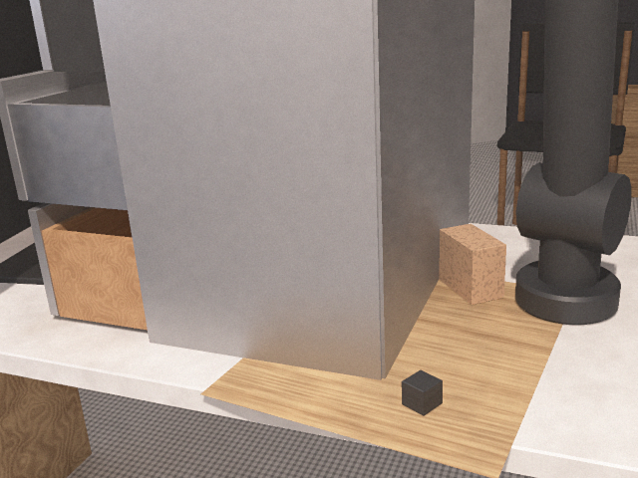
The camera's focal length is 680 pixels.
Question: From the camera, how far is the cube @ (422, 392)? [cm] Reply in plain English.
Answer: From where the picture was taken, the cube @ (422, 392) is about 62.2 cm away.

Question: Depth reading at the box @ (473, 263)? [cm] Reply in plain English.
Answer: The camera is separated from the box @ (473, 263) by 81.2 cm.

Question: Let me know how far beyond the surface at (427, 145) the surface at (621, 59) sits along the viewing direction. [cm] Reply in plain English.
Answer: Depth-wise, the surface at (621, 59) exceeds the surface at (427, 145) by 181.7 cm.

Question: what is distance of the surface at (241, 286) to the camera
[cm] Reply in plain English.
Answer: By my estimate, the surface at (241, 286) is 71.4 cm from the camera.

Question: Distance of the surface at (18, 51) from the lens? [cm] Reply in plain English.
Answer: The distance from the camera to the surface at (18, 51) is 91.3 cm.

Question: Calculate the distance from the cube @ (422, 392) to the box @ (473, 263). [cm] Reply in plain English.
Answer: The distance from the cube @ (422, 392) to the box @ (473, 263) is 23.8 cm.

